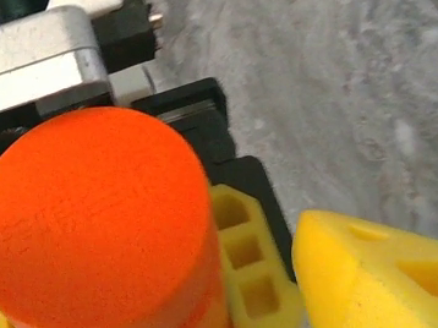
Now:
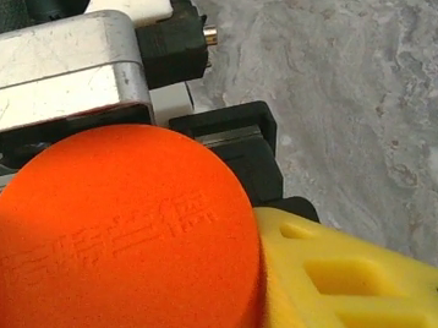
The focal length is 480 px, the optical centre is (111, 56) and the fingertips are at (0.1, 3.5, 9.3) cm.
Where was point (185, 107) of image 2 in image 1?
[145, 89]
